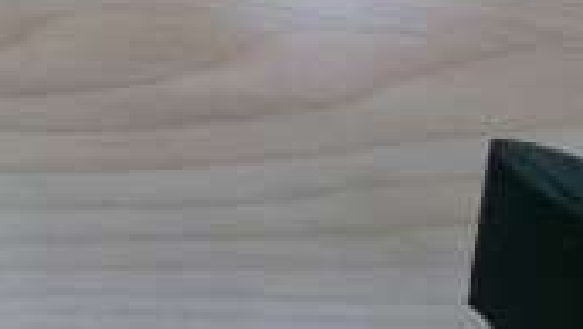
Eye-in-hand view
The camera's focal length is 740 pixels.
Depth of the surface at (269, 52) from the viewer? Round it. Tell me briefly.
From the viewpoint of this photo, the surface at (269, 52) is 0.17 meters away.

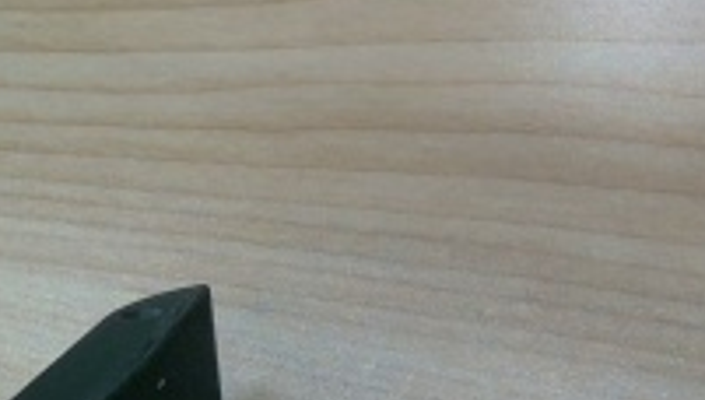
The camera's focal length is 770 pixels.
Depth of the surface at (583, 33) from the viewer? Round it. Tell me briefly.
From the viewpoint of this photo, the surface at (583, 33) is 0.14 meters away.

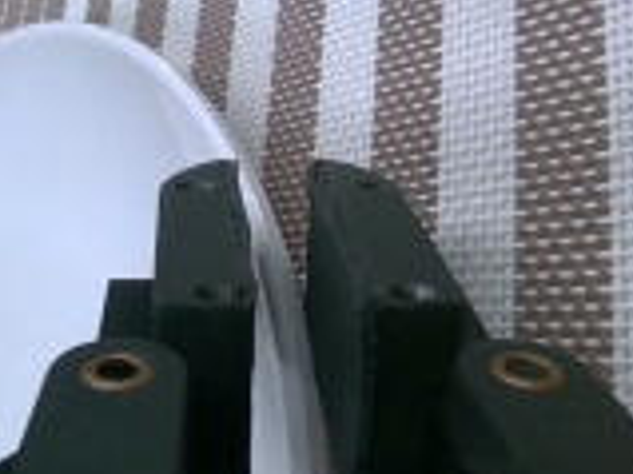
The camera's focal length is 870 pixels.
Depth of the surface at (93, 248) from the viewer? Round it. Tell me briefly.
From the viewpoint of this photo, the surface at (93, 248) is 0.17 meters away.

